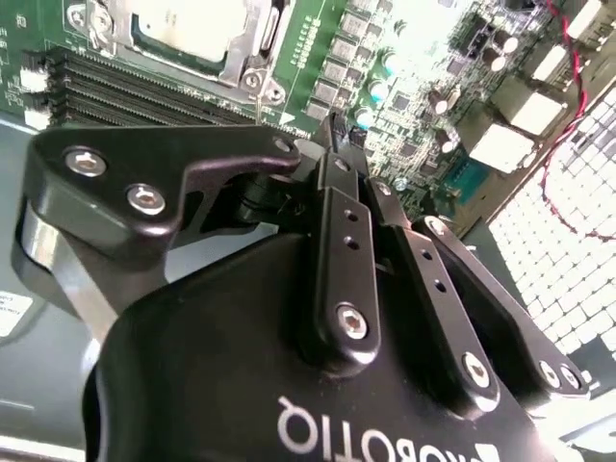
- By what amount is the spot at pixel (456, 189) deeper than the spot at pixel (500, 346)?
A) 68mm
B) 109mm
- B
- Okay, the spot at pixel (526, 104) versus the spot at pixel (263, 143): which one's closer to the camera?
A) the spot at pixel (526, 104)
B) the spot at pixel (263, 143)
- B
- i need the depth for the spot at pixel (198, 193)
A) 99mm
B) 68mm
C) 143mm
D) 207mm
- A
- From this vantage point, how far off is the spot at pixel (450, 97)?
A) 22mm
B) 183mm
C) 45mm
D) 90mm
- B
